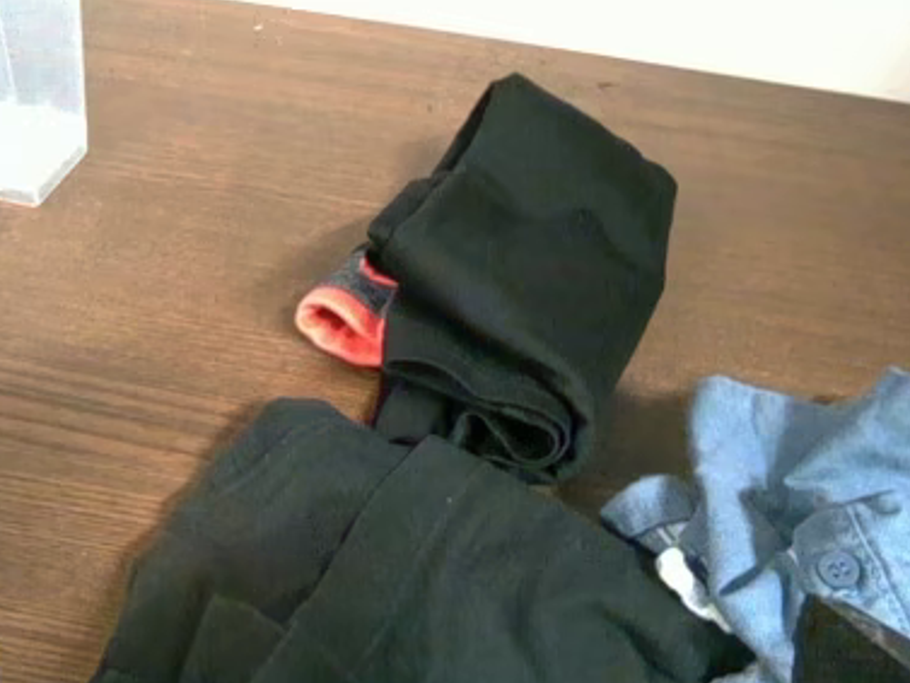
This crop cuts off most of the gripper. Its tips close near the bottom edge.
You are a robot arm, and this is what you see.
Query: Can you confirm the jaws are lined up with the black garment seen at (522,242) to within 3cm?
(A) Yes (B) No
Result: B
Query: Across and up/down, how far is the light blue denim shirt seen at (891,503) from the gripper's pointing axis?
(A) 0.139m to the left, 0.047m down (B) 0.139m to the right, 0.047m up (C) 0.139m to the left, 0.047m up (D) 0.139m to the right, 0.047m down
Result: D
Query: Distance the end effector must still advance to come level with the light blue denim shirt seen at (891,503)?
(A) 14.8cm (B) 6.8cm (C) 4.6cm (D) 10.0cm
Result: D
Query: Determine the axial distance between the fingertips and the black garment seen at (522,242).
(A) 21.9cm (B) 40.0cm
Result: A
